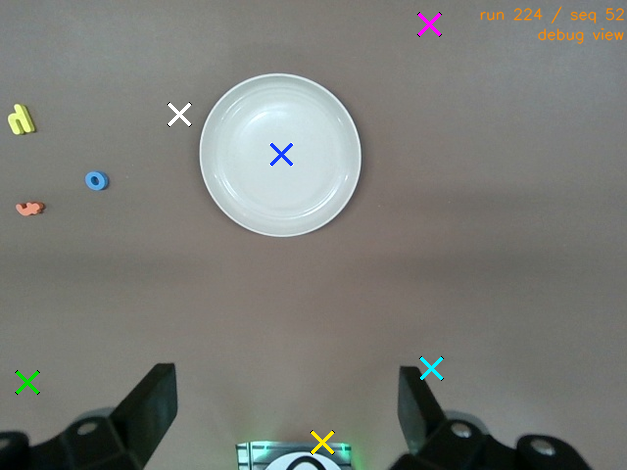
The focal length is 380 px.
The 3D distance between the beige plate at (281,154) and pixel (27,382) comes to 0.56 m.
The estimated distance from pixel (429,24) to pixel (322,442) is 0.65 m.
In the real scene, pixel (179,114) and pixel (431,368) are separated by 0.52 m, point to point.
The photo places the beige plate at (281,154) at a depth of 0.48 m.
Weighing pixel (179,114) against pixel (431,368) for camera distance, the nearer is pixel (179,114).
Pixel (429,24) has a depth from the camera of 0.43 m.
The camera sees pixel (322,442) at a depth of 0.65 m.
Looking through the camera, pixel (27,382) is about 0.61 m away.
